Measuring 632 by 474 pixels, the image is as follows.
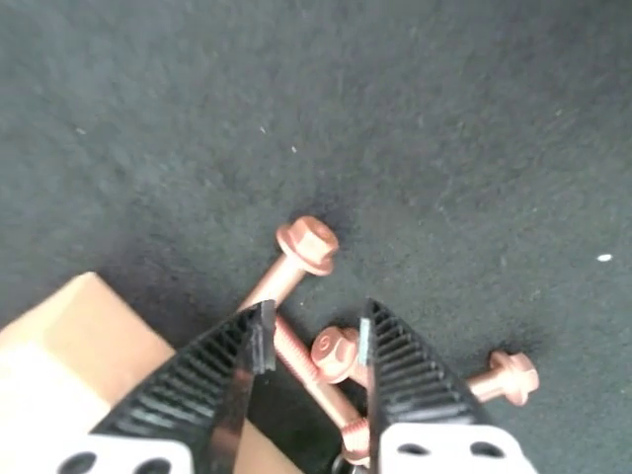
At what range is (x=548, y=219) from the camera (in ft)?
0.45

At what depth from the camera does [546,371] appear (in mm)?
165

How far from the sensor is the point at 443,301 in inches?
5.85

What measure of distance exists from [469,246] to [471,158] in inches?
1.11

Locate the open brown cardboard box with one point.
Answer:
(68, 327)

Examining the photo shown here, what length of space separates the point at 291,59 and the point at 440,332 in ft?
0.33

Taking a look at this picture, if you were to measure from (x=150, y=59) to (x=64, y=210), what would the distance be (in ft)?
0.17

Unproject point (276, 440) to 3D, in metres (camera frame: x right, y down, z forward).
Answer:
(-0.012, 0.084, 0.180)

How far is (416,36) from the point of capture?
114 millimetres

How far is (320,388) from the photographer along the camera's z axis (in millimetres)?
159

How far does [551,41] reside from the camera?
0.12 metres

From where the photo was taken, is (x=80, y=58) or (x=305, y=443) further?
(x=305, y=443)

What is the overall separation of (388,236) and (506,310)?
50 millimetres

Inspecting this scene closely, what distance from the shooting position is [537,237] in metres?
0.14

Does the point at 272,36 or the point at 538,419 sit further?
the point at 538,419

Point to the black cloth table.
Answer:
[443, 118]

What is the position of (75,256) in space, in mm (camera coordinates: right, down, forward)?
(-72, 8, 140)

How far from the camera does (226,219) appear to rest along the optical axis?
0.14 meters
